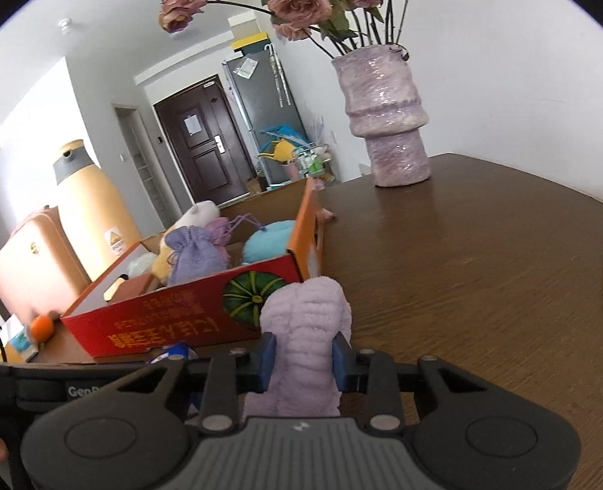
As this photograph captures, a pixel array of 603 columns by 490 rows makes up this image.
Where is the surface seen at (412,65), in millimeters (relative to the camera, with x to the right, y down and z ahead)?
(275, -458, 577)

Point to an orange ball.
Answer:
(43, 326)

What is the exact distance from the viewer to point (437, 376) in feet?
0.26

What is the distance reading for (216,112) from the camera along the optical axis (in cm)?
412.2

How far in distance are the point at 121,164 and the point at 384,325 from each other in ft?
11.02

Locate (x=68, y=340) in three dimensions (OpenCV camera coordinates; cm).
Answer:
(-42.2, 16.0, 36.7)

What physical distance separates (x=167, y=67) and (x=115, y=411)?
16.035 ft

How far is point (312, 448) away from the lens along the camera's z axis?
0.159 feet

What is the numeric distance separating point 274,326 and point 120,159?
336.1cm

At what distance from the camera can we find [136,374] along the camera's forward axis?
0.252ft

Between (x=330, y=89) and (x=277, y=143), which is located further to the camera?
(x=277, y=143)

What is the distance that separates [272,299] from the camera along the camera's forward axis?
0.15 m

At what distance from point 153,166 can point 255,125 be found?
73.58 inches

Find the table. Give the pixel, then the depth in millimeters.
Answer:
[475, 282], 202 millimeters

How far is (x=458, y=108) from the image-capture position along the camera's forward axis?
49.4cm

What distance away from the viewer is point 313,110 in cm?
201.3

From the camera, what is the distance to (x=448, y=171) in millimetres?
460

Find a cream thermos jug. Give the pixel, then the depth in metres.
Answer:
[87, 209], 0.399 metres

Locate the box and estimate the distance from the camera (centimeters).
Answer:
(179,317), 22.7 centimeters

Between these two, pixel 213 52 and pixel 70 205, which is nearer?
pixel 70 205
